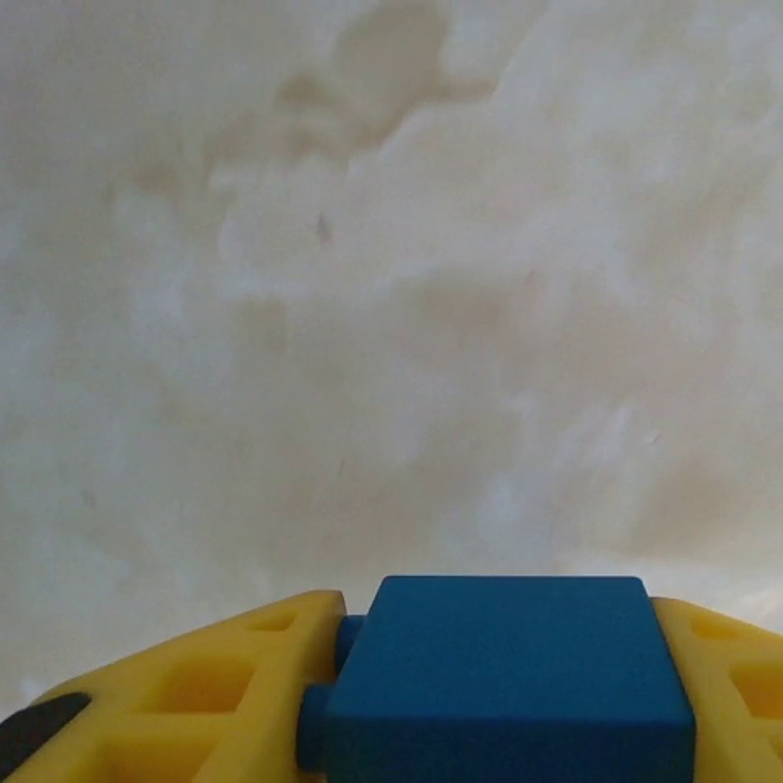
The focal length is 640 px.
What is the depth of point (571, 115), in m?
0.14
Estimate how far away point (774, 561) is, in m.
0.14
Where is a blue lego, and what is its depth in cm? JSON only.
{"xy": [508, 672], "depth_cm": 7.2}
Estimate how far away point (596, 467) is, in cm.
14.0
